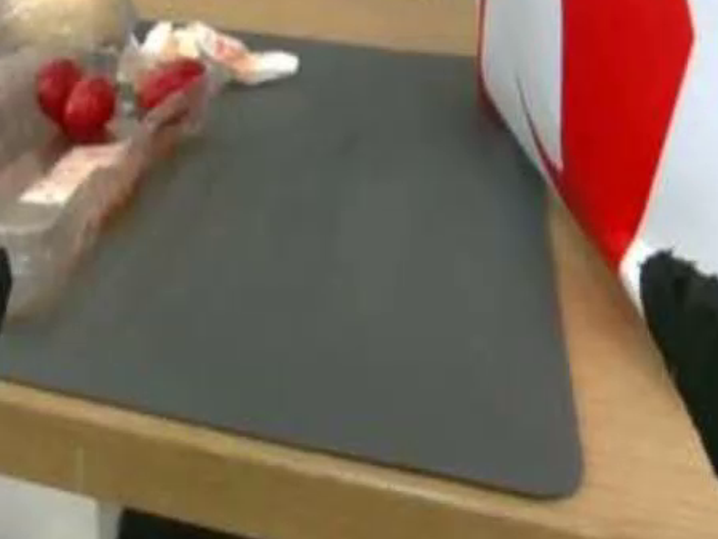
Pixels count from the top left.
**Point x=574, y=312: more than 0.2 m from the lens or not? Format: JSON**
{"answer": true}

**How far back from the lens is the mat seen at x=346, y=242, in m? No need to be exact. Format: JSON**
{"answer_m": 0.33}

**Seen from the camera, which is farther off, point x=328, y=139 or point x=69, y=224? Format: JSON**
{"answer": "point x=328, y=139"}

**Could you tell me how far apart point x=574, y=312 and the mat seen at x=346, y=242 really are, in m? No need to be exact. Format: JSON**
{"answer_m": 0.09}

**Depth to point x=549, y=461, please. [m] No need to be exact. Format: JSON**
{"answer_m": 0.24}

